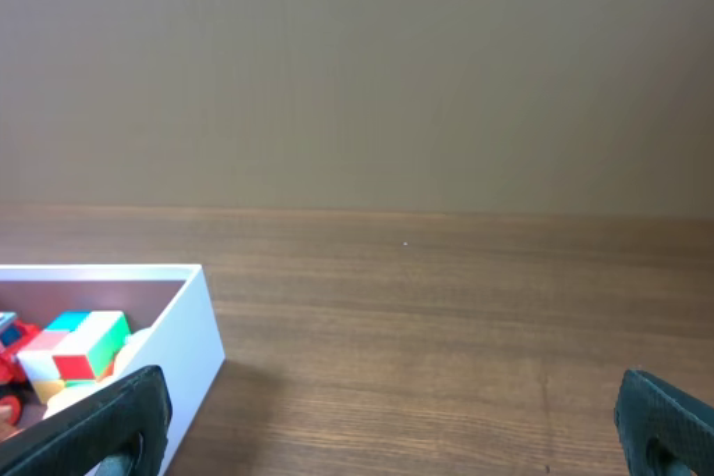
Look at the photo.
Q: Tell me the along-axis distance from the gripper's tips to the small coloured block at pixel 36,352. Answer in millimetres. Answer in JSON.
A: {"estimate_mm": 172}
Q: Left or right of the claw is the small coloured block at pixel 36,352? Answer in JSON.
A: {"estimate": "left"}
